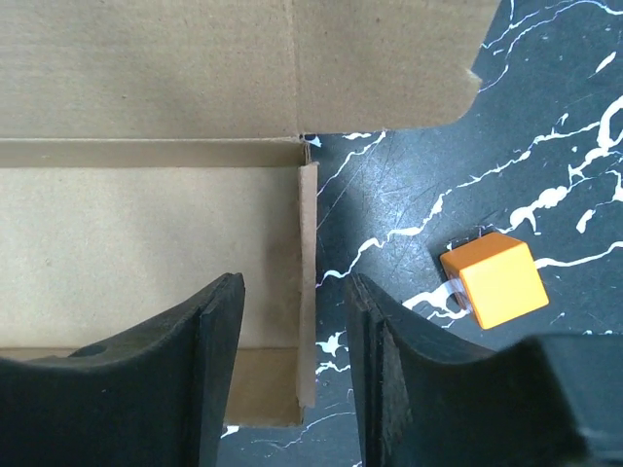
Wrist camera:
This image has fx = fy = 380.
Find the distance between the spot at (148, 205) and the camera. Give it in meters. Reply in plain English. By my estimate, the spot at (148, 205) is 0.183 meters from the camera.
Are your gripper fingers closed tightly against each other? No, they're apart.
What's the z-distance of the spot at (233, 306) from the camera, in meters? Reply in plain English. Measured from the camera, the spot at (233, 306) is 0.127 meters away.
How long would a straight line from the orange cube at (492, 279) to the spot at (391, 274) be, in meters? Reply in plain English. The spot at (391, 274) lies at a distance from the orange cube at (492, 279) of about 0.046 meters.
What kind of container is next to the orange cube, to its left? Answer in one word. Box
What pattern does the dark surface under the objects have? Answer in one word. Marble
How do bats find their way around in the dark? Many bats use echolocation, making sounds and listening for the echoes.
